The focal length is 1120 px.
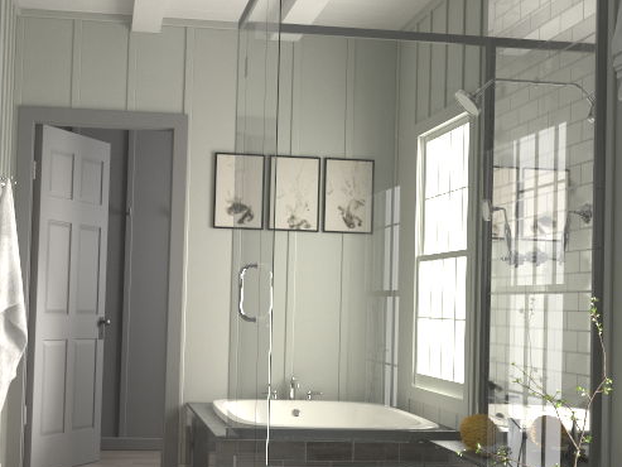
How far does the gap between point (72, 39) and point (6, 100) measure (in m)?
0.76

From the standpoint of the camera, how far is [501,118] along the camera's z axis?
13.4 feet

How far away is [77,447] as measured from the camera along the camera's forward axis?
699 centimetres

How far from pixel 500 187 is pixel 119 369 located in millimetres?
4474

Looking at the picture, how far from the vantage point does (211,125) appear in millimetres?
6777

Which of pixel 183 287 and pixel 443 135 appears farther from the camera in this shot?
pixel 183 287

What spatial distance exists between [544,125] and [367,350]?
1.04 metres

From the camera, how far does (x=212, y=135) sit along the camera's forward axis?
267 inches

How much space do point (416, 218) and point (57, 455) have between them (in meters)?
3.67

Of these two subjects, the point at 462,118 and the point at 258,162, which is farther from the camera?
the point at 258,162

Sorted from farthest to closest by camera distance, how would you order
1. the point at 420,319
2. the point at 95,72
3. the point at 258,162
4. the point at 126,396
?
the point at 126,396 → the point at 95,72 → the point at 258,162 → the point at 420,319

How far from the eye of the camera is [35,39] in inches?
260

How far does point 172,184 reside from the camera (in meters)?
6.70

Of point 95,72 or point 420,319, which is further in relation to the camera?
point 95,72

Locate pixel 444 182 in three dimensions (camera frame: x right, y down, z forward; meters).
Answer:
(0.48, -0.18, 4.02)

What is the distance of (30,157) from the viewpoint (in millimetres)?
6540

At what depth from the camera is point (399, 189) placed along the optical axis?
398 cm

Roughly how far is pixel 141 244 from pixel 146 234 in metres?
0.08

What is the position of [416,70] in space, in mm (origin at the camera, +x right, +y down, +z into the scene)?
(377, -583, 4022)

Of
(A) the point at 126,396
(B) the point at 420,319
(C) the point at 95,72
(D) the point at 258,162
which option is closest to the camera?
(B) the point at 420,319

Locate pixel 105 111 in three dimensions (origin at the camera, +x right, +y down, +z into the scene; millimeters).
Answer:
(-1231, -729, 6641)

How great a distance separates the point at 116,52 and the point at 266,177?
9.59 ft

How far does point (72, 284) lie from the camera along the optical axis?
6.93 m
